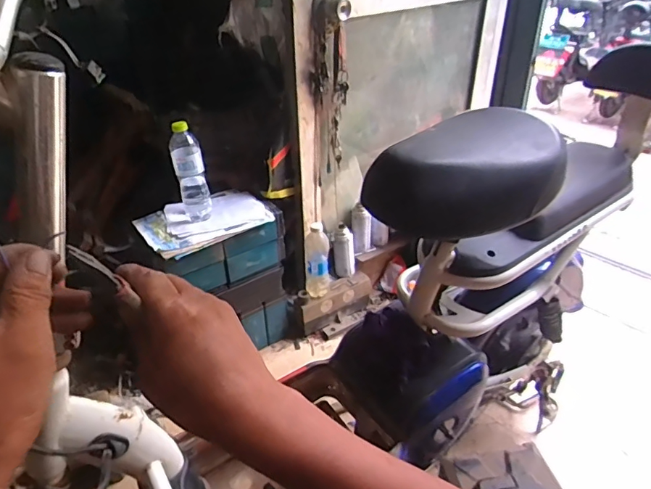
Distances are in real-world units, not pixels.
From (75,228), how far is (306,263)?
64.1 cm

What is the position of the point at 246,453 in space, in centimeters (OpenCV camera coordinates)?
(-5.4, 14.3, 31.3)

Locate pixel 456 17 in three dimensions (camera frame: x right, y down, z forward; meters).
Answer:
(0.378, -0.655, 1.377)

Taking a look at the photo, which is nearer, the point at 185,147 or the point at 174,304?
the point at 174,304

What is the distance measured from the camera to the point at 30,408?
250 millimetres

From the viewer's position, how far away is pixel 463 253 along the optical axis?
0.749 meters

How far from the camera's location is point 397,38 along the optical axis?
4.178ft

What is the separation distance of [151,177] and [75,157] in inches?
7.78

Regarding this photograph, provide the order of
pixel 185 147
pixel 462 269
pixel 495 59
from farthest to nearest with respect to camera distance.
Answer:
pixel 495 59 → pixel 185 147 → pixel 462 269

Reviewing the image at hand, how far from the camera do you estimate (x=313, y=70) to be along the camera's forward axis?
1.093 metres

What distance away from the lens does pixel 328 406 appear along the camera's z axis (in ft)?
3.106

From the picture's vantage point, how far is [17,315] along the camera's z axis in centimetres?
25.9

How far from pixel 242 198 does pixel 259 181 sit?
0.072m

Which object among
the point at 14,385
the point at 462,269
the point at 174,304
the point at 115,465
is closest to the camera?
the point at 14,385

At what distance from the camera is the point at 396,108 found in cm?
138.9

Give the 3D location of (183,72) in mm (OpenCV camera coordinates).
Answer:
(-429, -516, 1411)

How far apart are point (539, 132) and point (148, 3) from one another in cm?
130.4

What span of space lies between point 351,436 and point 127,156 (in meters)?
1.175

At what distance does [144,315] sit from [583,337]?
162.5 centimetres

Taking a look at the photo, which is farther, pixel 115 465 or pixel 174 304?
pixel 115 465

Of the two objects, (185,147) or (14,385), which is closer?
(14,385)

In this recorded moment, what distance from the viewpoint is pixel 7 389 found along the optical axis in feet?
0.795

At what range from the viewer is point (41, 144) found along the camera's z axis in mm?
358
